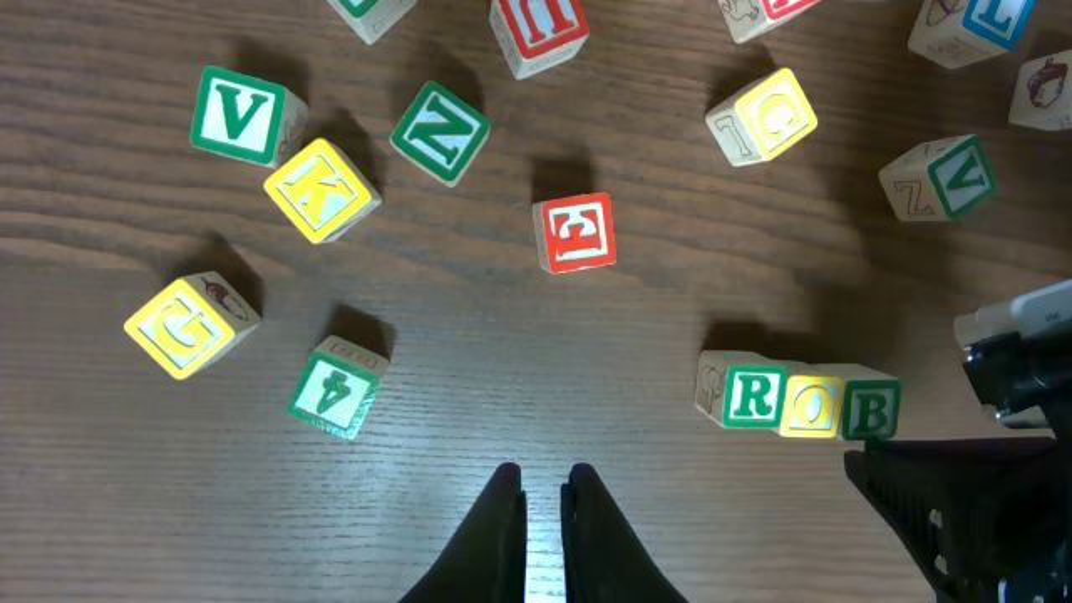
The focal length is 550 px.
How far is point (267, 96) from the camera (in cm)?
20.2
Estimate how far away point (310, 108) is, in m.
0.233
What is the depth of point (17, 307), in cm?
22.8
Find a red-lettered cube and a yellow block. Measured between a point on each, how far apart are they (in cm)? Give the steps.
Red-lettered cube: at (575, 218), depth ≈ 22.6 cm
Yellow block: at (773, 108), depth ≈ 23.2 cm
Difference across the image ≈ 9.8 cm
Depth difference = 23.2 - 22.6 = 0.6 cm
Distance = √(difference across the image² + depth difference²) = √(9.8² + 0.6²) = 9.8 cm
